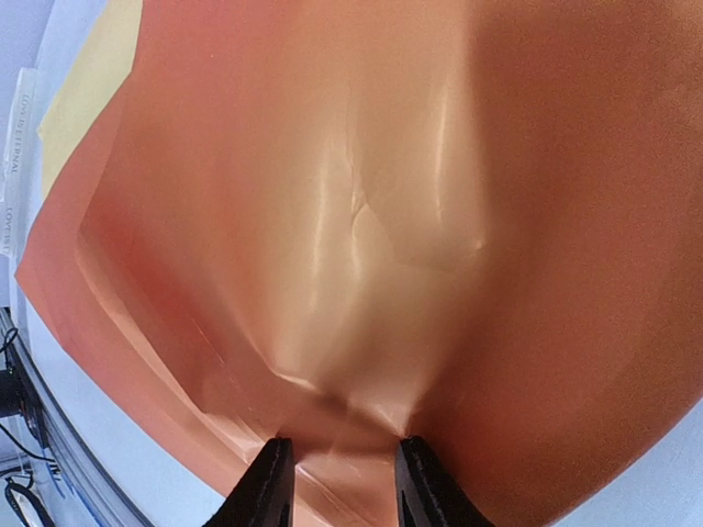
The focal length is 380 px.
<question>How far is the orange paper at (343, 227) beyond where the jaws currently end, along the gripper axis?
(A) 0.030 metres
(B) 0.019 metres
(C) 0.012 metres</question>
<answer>A</answer>
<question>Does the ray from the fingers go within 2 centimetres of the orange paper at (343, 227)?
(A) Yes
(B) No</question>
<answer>B</answer>
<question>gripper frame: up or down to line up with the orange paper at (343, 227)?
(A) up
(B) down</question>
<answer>A</answer>
